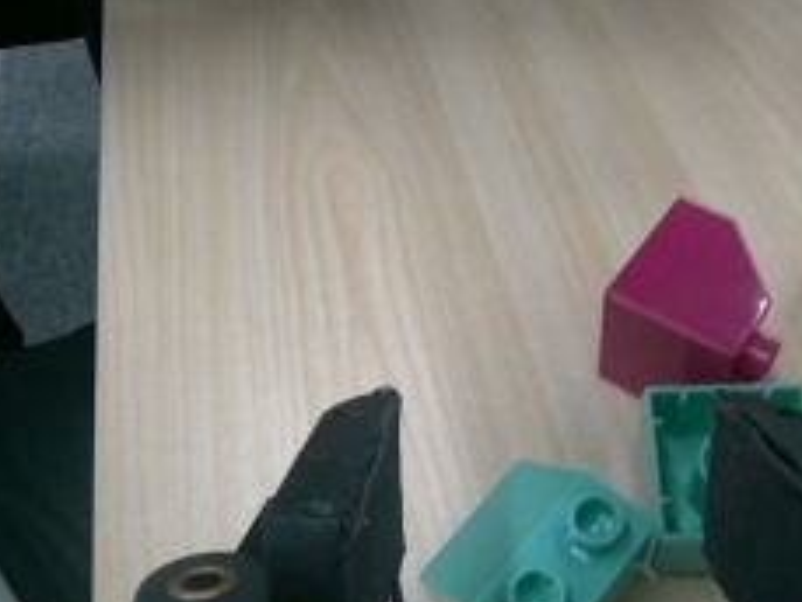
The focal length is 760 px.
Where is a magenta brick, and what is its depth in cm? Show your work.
Location: (684, 302)
Edges: (672, 208), (692, 382)
Size in the image = sqrt((692 - 672)^2 + (382 - 208)^2) = 175 px
Actual size: about 3.7 cm
Distance from the camera = focal length * actual size / size in the image = 760 * 3.7 / 175 = 16.1 cm
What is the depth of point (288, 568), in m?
0.07
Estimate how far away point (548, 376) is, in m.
0.18
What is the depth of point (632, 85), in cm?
22.8
